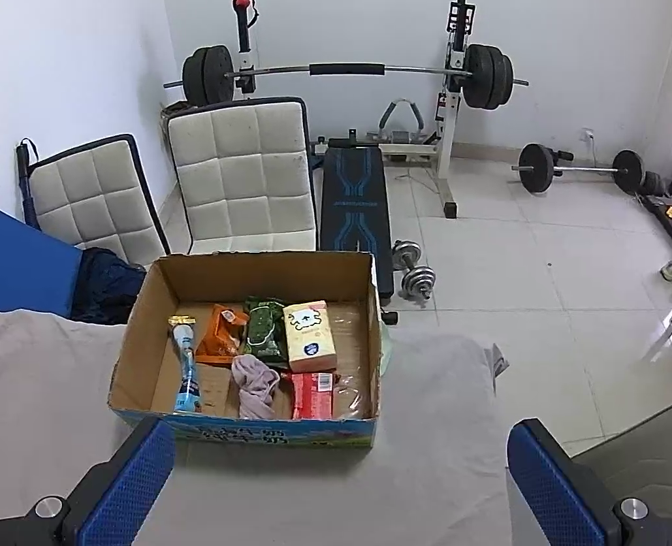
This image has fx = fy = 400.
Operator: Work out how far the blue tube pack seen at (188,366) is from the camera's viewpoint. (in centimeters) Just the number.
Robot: 53.5
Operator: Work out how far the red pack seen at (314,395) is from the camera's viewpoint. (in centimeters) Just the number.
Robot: 49.8
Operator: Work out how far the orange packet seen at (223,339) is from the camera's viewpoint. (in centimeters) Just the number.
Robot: 55.2
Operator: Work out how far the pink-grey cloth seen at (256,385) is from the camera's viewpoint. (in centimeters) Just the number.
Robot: 49.0
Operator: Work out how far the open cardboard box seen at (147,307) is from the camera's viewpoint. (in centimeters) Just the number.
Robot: 53.9
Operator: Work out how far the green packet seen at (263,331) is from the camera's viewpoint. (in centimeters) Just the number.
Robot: 55.3
